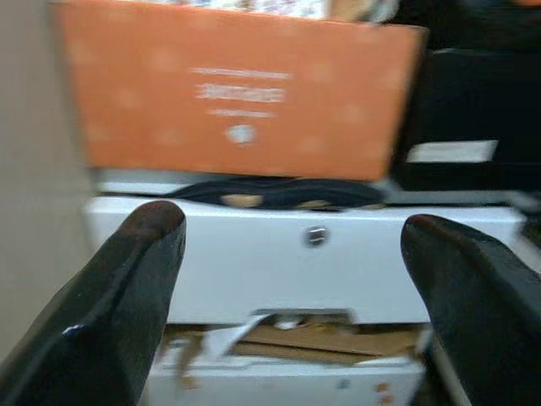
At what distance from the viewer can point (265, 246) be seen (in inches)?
15.48

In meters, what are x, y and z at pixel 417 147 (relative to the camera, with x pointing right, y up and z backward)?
(0.149, 0.057, -0.355)

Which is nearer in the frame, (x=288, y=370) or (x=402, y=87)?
(x=402, y=87)

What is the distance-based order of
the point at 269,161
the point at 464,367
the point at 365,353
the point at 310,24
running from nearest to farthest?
the point at 464,367 → the point at 310,24 → the point at 269,161 → the point at 365,353

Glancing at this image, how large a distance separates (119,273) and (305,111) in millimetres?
293

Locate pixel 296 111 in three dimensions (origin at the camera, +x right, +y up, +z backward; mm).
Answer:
(22, 88, -332)

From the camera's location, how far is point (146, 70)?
1.026 feet

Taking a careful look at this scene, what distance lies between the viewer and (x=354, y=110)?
332 millimetres

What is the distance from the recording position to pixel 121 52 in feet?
1.005

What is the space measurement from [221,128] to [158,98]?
6.4 centimetres

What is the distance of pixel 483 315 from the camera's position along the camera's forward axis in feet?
0.218

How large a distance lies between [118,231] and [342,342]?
51.4 cm

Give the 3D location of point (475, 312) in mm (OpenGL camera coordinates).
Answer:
(41, -22, -69)

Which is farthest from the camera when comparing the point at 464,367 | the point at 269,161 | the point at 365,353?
the point at 365,353

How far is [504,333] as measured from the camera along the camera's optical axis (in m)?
0.062

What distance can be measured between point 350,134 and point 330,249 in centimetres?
13.4

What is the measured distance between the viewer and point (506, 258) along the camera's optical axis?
0.228 ft

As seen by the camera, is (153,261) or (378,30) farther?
(378,30)

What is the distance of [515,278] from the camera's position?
0.064m

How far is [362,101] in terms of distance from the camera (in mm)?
328

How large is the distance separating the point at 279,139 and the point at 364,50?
11.2 centimetres

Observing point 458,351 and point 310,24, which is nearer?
point 458,351

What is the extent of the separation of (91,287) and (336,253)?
0.359 meters
